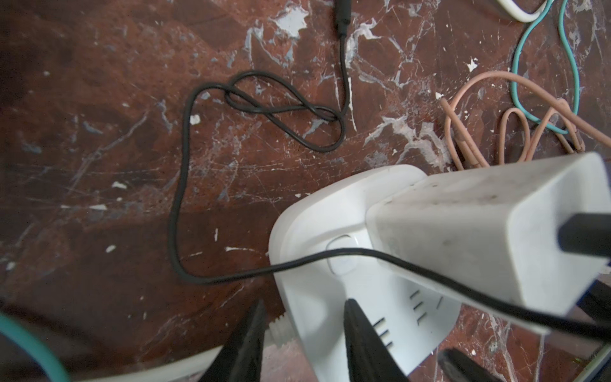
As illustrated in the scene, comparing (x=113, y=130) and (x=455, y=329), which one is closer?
(x=113, y=130)

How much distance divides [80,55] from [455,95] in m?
0.226

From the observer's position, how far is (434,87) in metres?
0.163

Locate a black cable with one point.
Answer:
(180, 198)

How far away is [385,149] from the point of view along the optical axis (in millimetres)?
146

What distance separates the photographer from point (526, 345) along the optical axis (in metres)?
0.197

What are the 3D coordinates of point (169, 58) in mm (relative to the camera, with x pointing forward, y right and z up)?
(102, -64, 59)

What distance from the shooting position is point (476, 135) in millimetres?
179

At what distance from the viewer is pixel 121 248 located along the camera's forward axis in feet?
0.310

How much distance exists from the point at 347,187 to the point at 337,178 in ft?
0.098

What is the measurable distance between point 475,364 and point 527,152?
0.196 metres

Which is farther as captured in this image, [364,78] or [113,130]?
[364,78]

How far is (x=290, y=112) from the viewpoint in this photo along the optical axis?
0.123 m

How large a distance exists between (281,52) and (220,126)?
0.054 metres

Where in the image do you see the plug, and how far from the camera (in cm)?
[479,224], 5.6 cm

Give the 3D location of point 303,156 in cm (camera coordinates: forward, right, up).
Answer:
(12.5, -0.1, 1.8)

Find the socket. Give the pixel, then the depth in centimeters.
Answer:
[317,271], 9.4 centimeters

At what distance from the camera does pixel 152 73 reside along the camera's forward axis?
0.100 metres

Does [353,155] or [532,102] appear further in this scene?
[532,102]

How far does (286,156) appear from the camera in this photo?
0.122m
